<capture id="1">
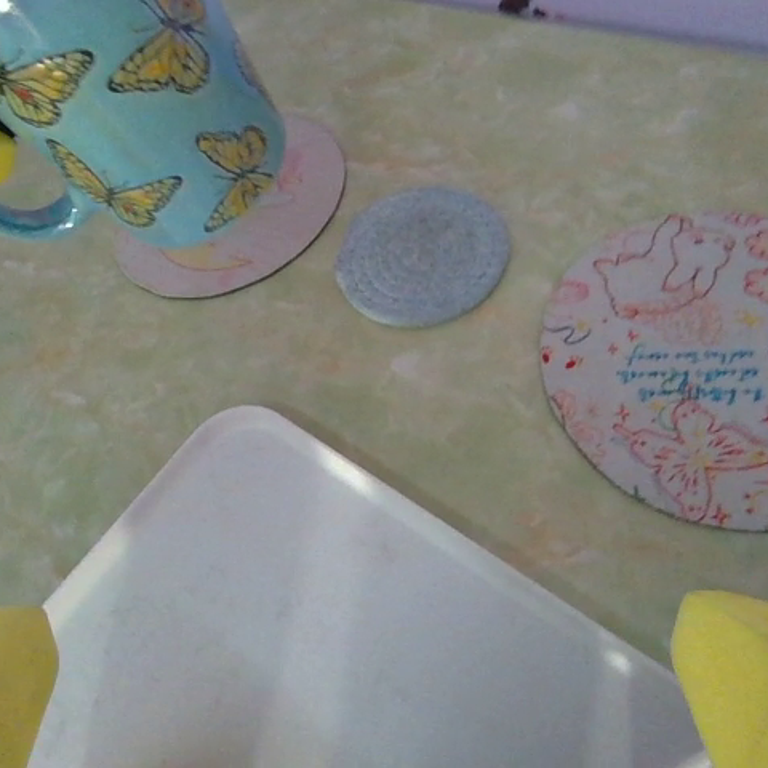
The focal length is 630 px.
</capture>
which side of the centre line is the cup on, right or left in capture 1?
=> left
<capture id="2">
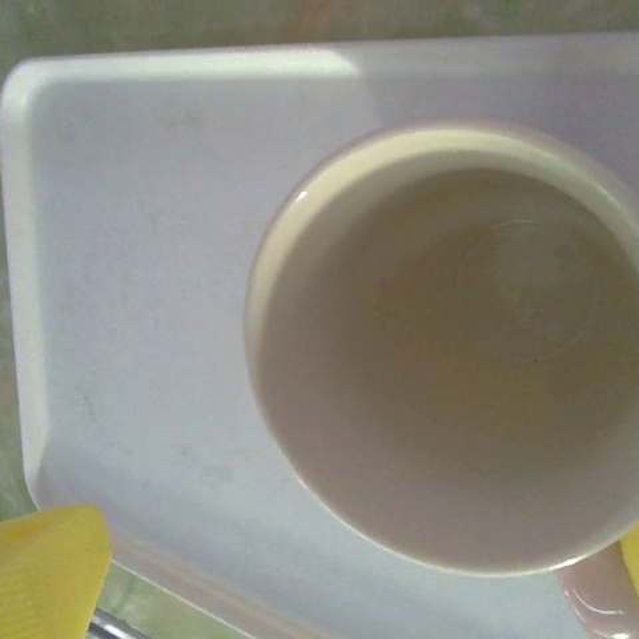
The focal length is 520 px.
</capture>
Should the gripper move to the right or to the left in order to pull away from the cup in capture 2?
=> left
